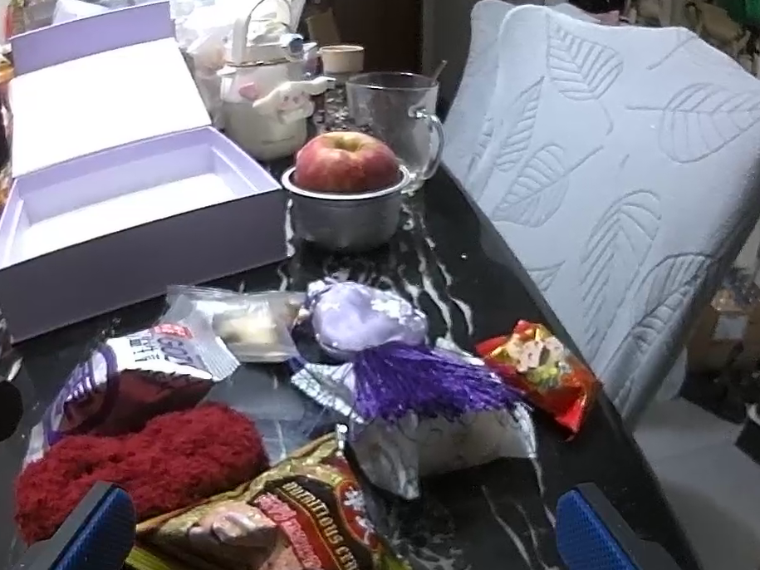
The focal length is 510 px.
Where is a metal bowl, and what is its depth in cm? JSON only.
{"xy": [340, 223], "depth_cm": 36.2}
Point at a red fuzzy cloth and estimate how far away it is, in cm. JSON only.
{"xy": [192, 455], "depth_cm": 18.3}
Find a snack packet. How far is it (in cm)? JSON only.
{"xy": [529, 357], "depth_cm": 24.9}
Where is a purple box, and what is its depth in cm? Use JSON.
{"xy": [141, 245], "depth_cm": 32.6}
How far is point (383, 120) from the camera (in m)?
0.43
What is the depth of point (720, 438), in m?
1.11
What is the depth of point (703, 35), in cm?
159.3
